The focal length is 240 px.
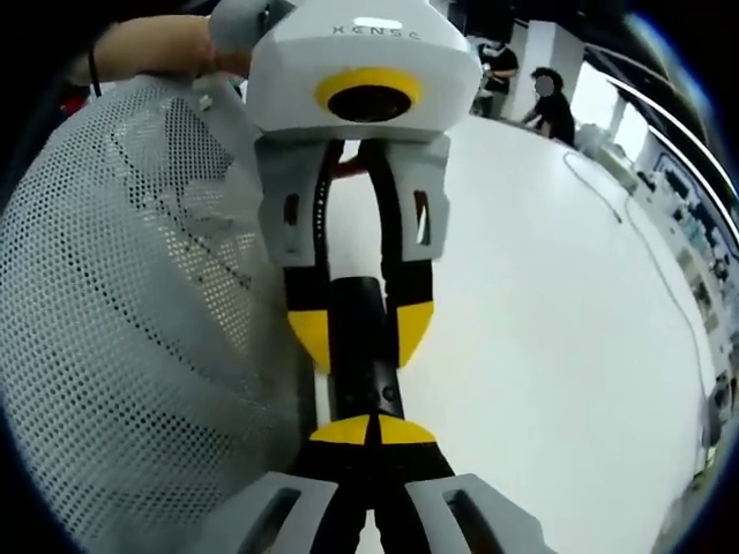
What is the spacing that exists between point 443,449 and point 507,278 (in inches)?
6.12

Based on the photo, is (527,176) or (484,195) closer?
(484,195)

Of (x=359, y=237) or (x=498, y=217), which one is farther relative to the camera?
(x=498, y=217)

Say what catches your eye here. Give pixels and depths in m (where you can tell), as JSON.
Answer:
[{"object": "remote", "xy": [370, 390], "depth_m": 0.132}, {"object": "cable", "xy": [643, 240]}]

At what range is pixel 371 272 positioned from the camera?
194mm

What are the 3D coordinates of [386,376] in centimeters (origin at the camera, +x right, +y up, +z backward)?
(0.9, -4.6, -13.9)

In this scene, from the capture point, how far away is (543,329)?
0.560 ft

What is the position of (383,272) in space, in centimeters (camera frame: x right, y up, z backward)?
(0.7, 1.4, -12.8)

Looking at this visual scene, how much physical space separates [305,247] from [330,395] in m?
0.09

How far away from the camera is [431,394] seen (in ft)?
0.48

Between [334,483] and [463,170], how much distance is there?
38.2cm

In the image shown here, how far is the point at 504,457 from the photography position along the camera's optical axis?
0.12 metres

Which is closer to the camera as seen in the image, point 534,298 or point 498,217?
point 534,298

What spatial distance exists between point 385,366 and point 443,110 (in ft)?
0.44

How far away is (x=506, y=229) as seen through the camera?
23.7 centimetres

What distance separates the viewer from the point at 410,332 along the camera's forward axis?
0.436ft

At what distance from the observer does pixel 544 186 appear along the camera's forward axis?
319 millimetres

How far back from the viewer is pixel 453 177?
291 millimetres
